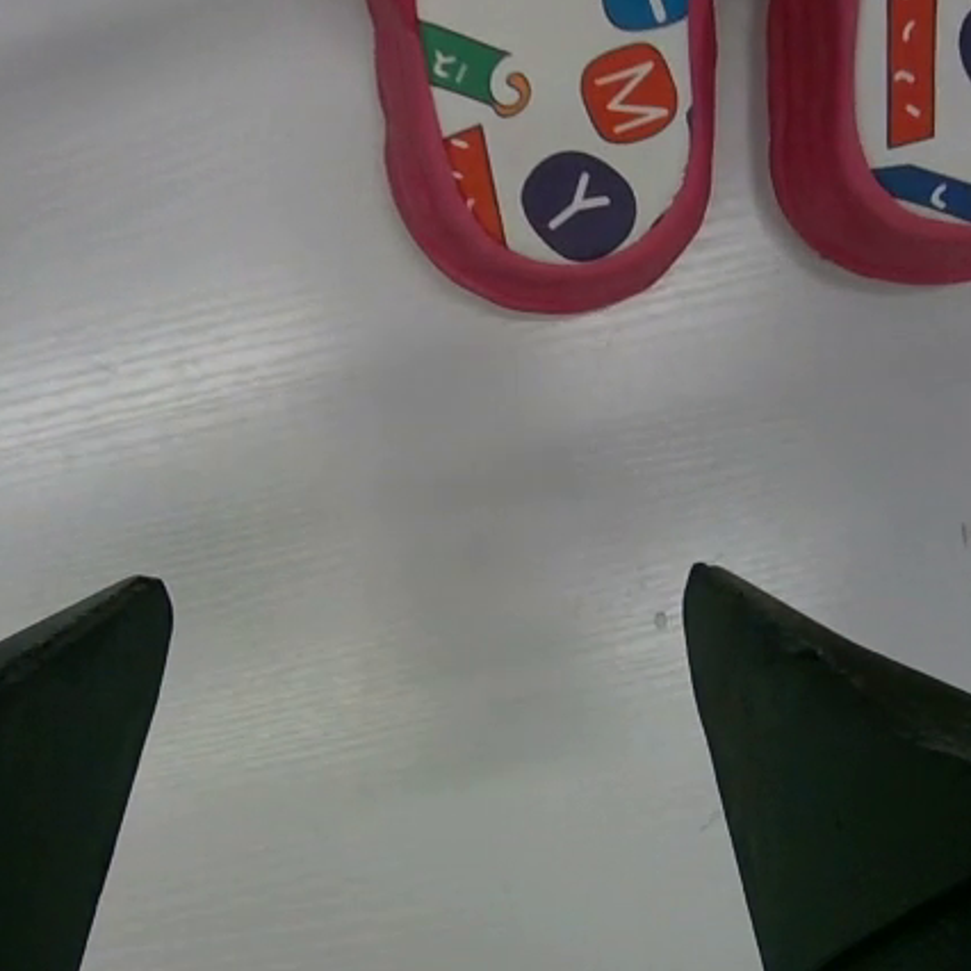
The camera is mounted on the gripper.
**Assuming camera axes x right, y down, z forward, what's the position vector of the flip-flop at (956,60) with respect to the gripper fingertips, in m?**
(0.121, -0.115, 0.057)

